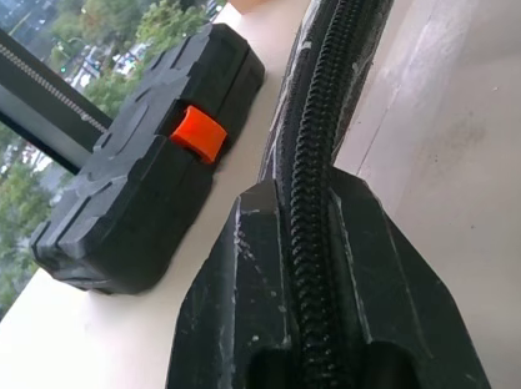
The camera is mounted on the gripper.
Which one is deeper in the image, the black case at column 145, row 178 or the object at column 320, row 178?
the black case
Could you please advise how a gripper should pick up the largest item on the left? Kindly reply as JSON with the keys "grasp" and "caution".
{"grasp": "Close the jaws across the narrow sides of the black case, near its middle, and lift it steadily.", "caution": "Avoid pulling on the orange latch, as the case could open."}
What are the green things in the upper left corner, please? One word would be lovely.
Trees
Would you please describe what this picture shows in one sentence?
A black plastic case with an orange latch rests on a pale surface beside a window overlooking trees, with a scuffed black gripper and a ribbed black cable in the foreground.
